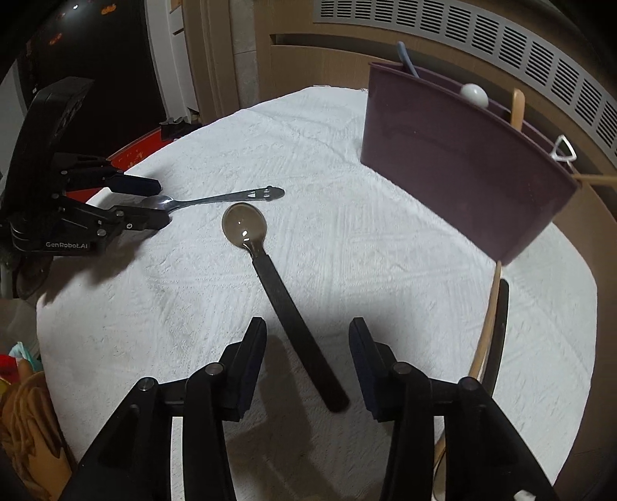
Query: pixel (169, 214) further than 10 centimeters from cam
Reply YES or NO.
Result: YES
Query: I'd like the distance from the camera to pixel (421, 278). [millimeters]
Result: 147 millimeters
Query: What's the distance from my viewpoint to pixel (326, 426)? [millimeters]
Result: 99 millimeters
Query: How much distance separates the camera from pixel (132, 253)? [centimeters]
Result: 15.7 centimeters
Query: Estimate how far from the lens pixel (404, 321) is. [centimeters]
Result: 13.1 centimeters
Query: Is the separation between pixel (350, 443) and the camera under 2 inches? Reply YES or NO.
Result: NO
